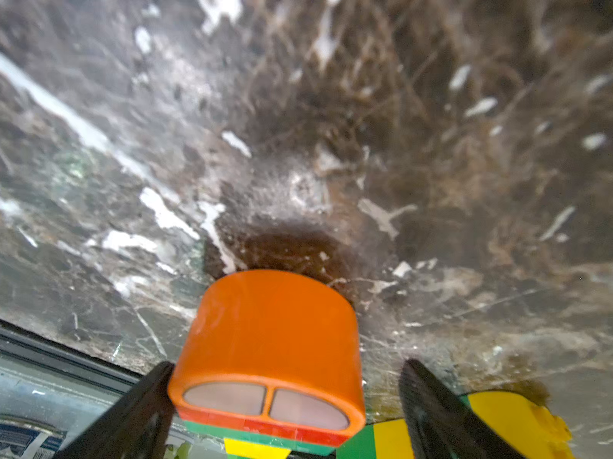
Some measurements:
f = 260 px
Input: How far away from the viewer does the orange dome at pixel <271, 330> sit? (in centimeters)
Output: 7.2 cm
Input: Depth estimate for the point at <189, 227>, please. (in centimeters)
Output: 7.7 cm
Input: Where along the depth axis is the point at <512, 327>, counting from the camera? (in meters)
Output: 0.100 m
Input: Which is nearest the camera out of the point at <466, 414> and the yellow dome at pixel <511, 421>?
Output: the point at <466, 414>
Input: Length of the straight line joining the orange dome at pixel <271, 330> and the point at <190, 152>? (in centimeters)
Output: 4.9 cm
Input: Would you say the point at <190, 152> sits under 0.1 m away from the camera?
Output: yes
